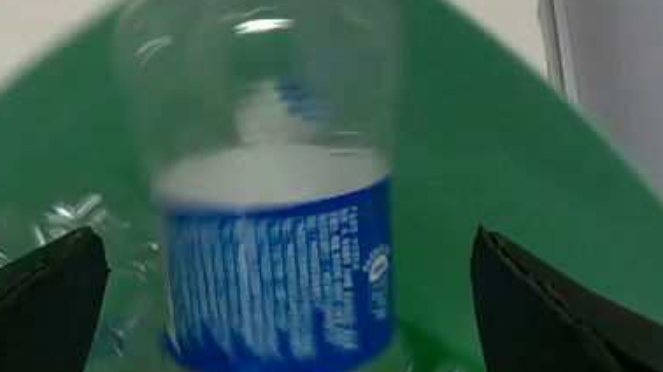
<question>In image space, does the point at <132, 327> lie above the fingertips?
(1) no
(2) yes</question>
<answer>(1) no</answer>
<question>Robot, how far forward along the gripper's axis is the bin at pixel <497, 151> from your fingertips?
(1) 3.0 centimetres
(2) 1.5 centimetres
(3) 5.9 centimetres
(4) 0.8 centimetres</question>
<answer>(3) 5.9 centimetres</answer>
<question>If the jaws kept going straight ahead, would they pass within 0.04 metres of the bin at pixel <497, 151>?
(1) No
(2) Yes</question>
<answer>(1) No</answer>
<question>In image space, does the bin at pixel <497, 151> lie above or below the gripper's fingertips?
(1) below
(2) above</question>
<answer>(2) above</answer>
